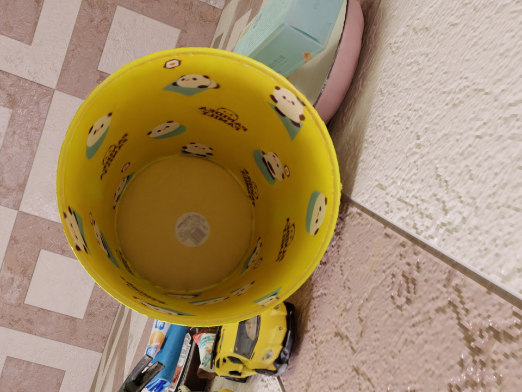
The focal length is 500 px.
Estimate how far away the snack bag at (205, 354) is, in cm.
57.6
